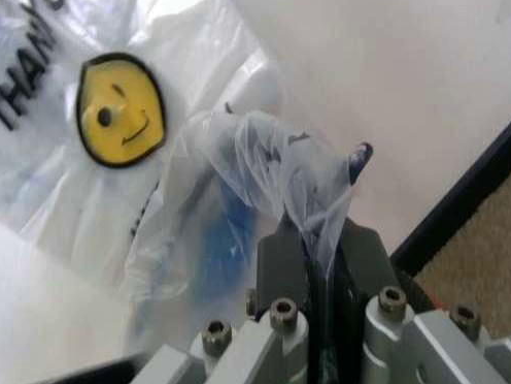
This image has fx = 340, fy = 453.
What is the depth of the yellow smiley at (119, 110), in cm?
31.9
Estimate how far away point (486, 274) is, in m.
0.419
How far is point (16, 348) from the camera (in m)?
0.442
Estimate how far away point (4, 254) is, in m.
0.385
